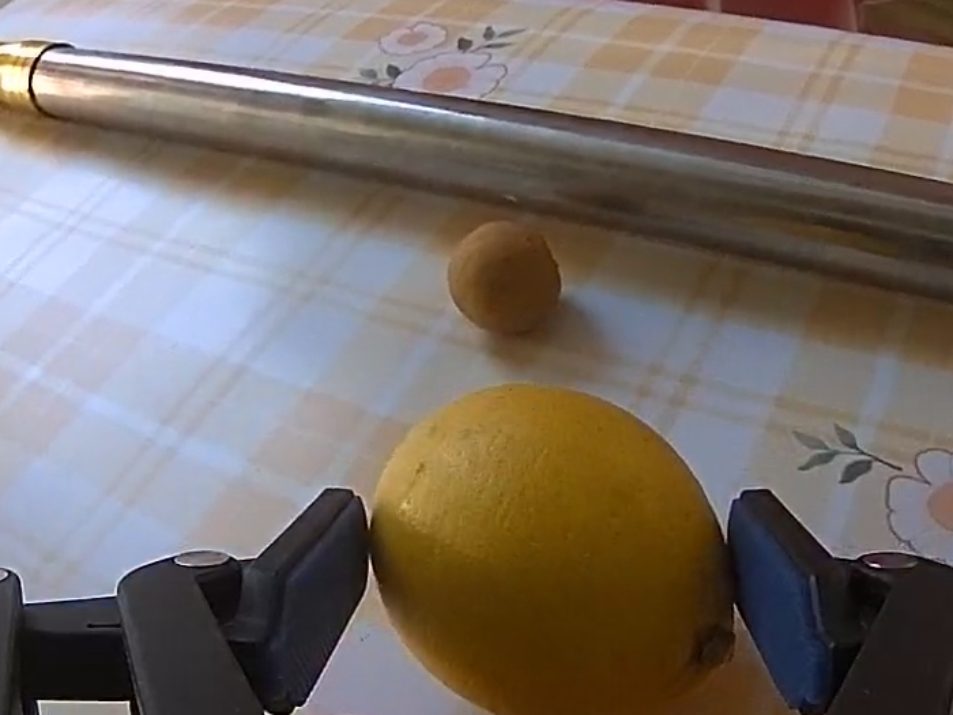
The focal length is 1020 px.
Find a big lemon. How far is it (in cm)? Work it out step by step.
Position in the image: (545, 544)
Opposite edges: (395, 623), (700, 488)
Span in the image = √((700 − 395)² + (623 − 488)²) = 334 px
Actual span ≈ 4.5 cm
Distance = focal length × actual span ÷ span in the image = 1020 × 4.5 ÷ 334 = 13.7 cm
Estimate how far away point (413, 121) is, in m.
0.288
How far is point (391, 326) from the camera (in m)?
0.258
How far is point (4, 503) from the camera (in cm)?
22.7
